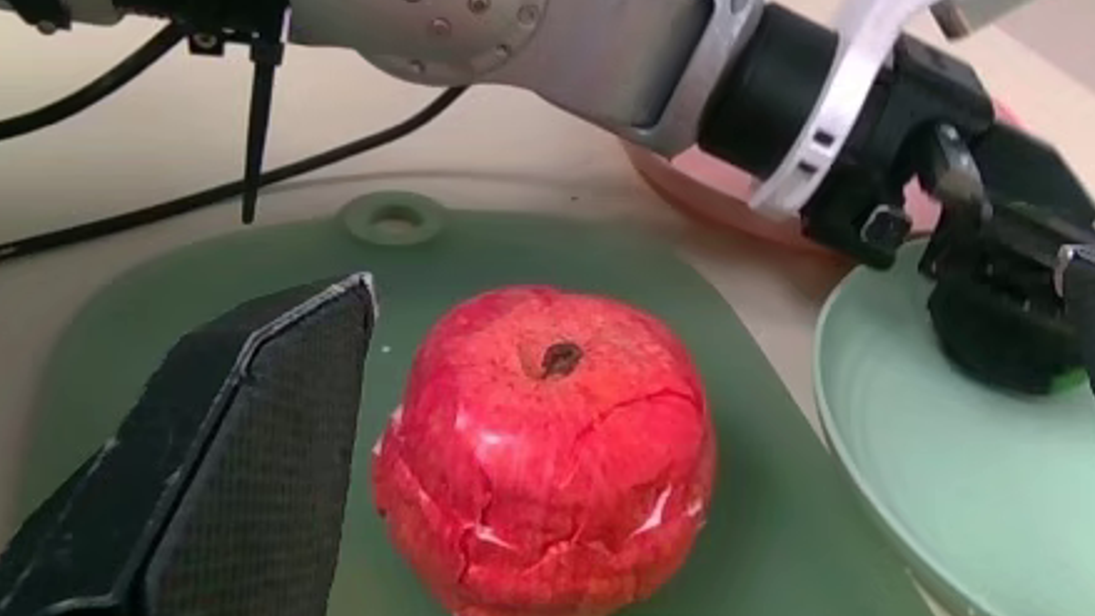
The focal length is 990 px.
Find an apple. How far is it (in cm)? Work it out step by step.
Location: (545, 455)
Edge pixels: (402, 405), (696, 530)
Size in pixels = sqrt((696 - 402)**2 + (530 - 405)**2) = 319 px
True size ~ 6.7 cm
Depth = focal length * true size / size in pixels = 990 * 6.7 / 319 = 20.8 cm
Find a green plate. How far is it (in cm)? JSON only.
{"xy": [993, 487], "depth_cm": 28.3}
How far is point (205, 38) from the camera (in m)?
0.25
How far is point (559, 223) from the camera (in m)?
0.36
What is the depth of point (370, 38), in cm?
24.8
